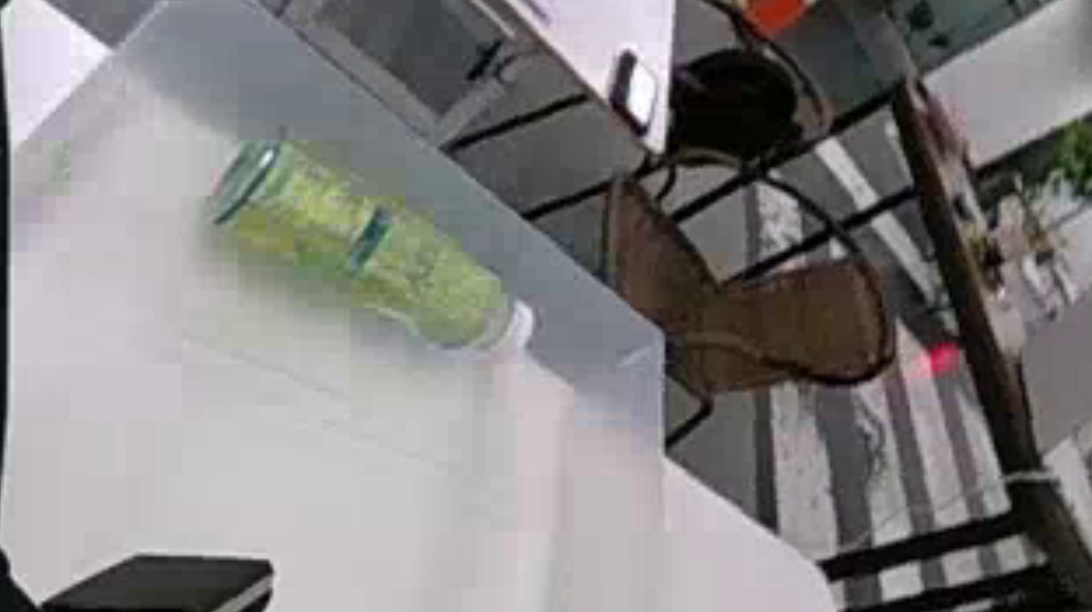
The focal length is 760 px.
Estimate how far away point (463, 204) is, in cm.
42.3
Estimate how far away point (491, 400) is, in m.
0.475
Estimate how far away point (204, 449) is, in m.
0.324
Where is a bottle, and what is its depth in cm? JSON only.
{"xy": [292, 208], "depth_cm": 35.5}
